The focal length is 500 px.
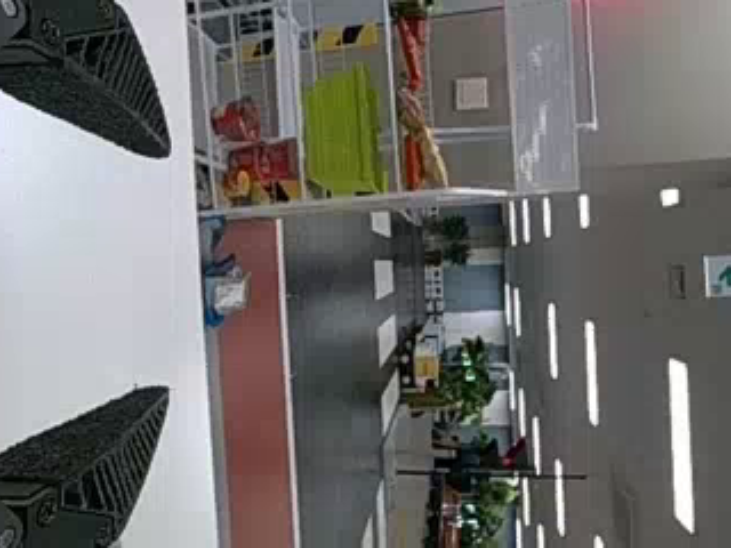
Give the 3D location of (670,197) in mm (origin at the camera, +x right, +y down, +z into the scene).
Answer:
(2252, -566, 3642)

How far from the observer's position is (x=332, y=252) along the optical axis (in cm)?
450.6

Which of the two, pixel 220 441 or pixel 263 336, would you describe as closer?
pixel 220 441

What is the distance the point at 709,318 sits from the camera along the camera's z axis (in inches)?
127.94

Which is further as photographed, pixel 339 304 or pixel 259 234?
pixel 339 304

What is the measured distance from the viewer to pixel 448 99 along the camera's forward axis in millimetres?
2012

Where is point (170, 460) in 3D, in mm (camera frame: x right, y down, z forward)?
(-173, 165, 436)

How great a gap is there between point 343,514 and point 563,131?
385.3cm

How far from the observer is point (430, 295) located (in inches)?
420.61

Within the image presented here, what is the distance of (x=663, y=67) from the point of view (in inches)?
73.16

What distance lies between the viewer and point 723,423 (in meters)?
3.151

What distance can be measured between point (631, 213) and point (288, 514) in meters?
3.855

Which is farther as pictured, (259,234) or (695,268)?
(695,268)

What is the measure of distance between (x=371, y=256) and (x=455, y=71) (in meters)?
4.539

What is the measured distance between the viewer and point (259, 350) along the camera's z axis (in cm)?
273.1

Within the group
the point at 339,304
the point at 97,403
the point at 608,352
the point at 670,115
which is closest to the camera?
the point at 97,403

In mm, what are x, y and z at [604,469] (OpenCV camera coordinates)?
(2801, 2295, 5796)

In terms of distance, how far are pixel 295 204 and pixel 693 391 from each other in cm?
346.4

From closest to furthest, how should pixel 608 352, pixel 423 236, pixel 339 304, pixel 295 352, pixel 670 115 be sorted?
1. pixel 670 115
2. pixel 295 352
3. pixel 339 304
4. pixel 608 352
5. pixel 423 236

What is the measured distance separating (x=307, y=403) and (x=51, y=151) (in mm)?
3352

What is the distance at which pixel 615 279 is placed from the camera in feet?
16.788

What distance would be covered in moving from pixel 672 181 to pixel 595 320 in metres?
4.045

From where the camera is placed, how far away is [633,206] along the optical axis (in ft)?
14.679
